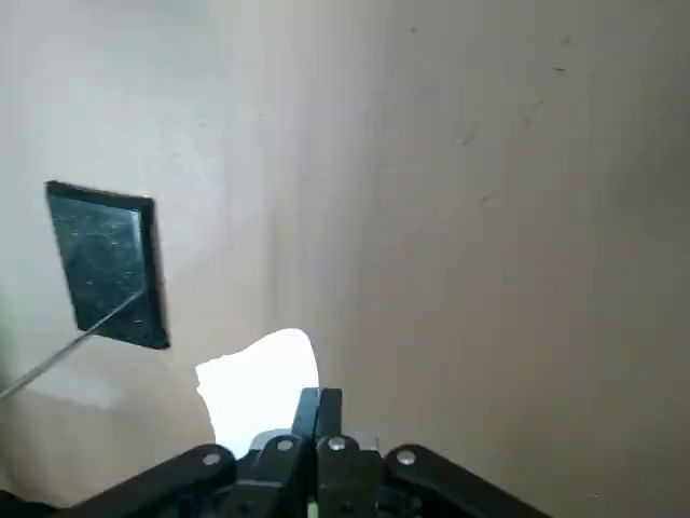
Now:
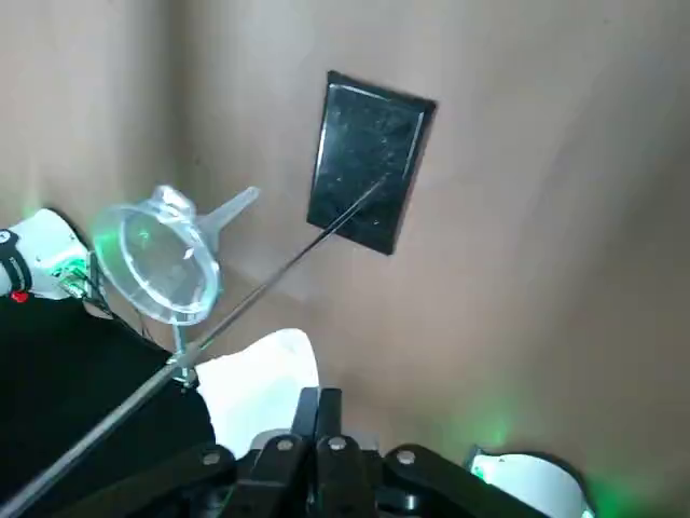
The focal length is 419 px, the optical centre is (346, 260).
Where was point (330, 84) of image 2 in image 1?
[50, 196]
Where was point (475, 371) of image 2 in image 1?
hidden
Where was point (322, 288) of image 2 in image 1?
[121, 390]
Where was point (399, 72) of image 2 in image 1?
[110, 176]
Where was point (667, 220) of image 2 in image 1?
[378, 279]
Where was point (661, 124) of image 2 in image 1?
[337, 197]
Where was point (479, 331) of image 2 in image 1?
hidden
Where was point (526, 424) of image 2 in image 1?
hidden
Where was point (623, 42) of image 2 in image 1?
[279, 132]
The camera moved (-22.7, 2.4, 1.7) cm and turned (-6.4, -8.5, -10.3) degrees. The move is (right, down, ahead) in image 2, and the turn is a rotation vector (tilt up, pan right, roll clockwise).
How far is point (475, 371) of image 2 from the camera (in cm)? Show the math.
Match in image 1: hidden, so can't triangulate
Estimated depth ≈ 61.4 cm
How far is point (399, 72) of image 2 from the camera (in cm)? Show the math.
Match in image 1: (110, 176)
Lens distortion: small
Corrected for the turn = (110, 176) rotated by (6.4, 8.5, 10.3) degrees = (201, 99)
Disparity in x = 201 − 399 = -198 px
Pixels from centre = 201 − 346 = -145 px
Depth = (focal length × move right − pixels from centre × move ahead) / disparity = (419 × (-22.7) − (-145) × 1.7) / (-198) = (-9511.3 − (-246.5)) / (-198) = -9264.8 / (-198) = 46.8 cm
